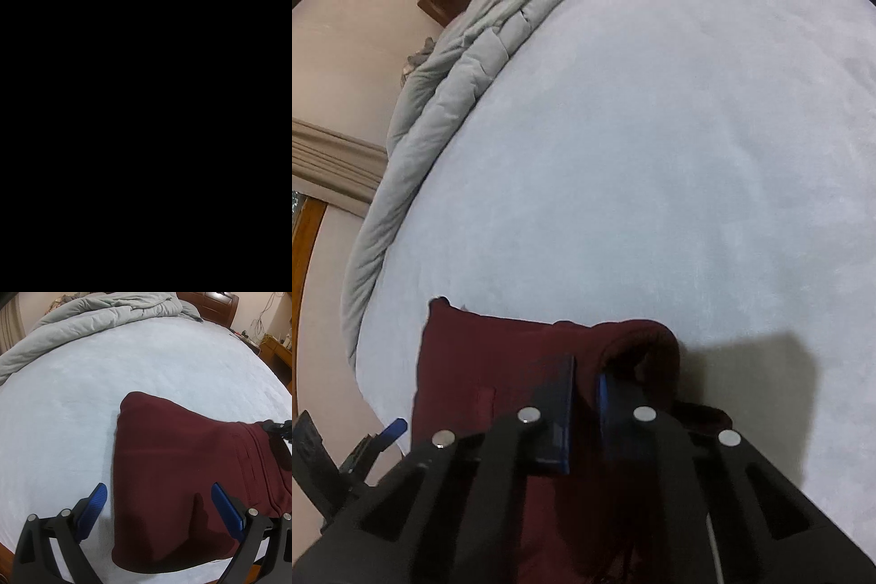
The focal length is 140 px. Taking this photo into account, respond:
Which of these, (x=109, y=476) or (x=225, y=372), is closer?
(x=109, y=476)

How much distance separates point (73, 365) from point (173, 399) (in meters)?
0.317

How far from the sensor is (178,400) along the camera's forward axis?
0.288 meters

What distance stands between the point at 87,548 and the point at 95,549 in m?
0.012

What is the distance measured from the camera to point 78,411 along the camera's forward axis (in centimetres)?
24.3

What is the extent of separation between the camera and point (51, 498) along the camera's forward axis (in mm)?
156

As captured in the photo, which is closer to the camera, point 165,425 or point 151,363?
point 165,425

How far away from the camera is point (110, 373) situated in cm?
32.0

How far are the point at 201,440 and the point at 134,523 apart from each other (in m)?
0.125

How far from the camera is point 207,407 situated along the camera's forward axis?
28.4cm

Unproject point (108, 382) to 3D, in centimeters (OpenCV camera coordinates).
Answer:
(-8.8, -12.9, 29.8)

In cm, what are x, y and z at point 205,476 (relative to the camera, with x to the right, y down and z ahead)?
(6.5, 4.3, 13.9)

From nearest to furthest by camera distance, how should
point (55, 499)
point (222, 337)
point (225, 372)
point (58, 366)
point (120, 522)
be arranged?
1. point (120, 522)
2. point (55, 499)
3. point (58, 366)
4. point (225, 372)
5. point (222, 337)

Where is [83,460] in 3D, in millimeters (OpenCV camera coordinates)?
(-95, 33, 193)

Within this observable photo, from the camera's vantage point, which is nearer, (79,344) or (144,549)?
(144,549)

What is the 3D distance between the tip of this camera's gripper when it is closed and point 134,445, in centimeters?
5.4

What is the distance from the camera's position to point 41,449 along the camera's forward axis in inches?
7.59

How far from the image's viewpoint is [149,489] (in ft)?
0.432

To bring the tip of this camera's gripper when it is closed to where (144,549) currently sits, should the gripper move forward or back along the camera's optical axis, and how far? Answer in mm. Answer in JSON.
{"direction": "back", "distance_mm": 33}

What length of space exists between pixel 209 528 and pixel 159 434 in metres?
0.121

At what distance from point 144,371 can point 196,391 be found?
14.4cm

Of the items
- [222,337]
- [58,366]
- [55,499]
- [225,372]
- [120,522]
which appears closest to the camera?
[120,522]

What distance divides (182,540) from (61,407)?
30.1 centimetres

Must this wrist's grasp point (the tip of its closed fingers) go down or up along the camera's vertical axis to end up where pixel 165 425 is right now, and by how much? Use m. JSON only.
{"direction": "up", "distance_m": 0.058}

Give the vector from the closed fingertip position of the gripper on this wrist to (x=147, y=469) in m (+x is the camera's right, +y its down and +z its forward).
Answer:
(-0.010, -0.008, 0.015)

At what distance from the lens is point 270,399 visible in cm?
35.1

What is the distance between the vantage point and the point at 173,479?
13.7 cm
